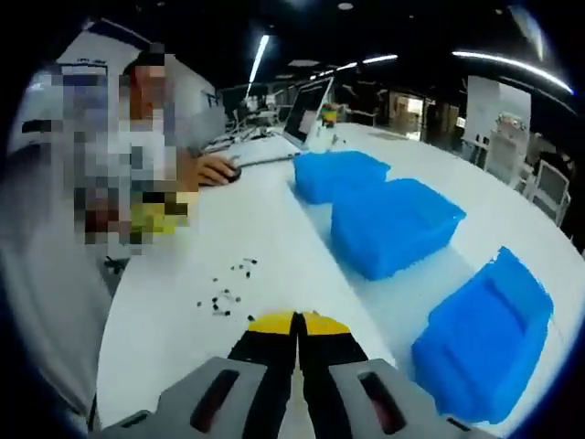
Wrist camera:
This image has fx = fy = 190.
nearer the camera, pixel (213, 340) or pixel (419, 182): Pixel (213, 340).
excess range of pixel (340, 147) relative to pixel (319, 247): 34.3 cm.
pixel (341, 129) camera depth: 113.6 cm.
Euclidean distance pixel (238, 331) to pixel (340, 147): 58.3 cm.
